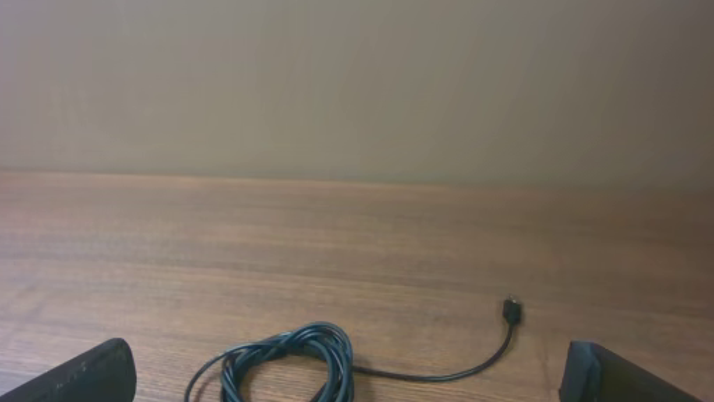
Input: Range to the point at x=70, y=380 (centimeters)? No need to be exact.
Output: 7 cm
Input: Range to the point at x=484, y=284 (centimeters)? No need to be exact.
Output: 42 cm
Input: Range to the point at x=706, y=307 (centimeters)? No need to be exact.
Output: 38 cm
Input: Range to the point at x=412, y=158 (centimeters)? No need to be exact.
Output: 63 cm
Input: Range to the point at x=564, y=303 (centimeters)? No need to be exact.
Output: 39 cm
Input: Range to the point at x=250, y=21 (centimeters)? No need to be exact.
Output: 58 cm
